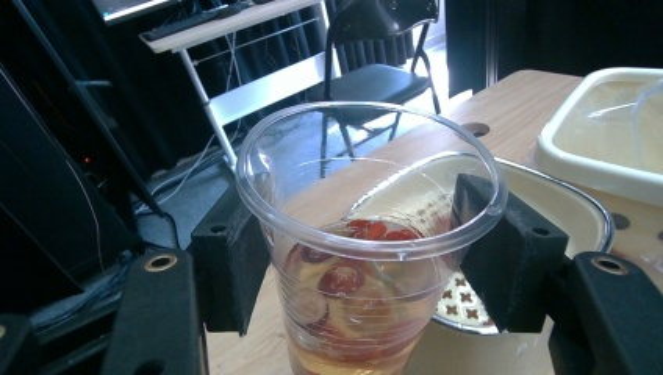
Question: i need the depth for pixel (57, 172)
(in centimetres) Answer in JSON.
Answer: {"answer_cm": 108.0}

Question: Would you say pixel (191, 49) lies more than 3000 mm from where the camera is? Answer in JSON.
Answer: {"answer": false}

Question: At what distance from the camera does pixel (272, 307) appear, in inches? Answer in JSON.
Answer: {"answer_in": 14.0}

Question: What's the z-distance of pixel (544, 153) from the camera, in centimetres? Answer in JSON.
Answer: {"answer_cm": 23.0}

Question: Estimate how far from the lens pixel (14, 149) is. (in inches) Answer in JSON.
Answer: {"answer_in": 39.5}

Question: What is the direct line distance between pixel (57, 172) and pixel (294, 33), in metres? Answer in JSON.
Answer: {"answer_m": 1.354}

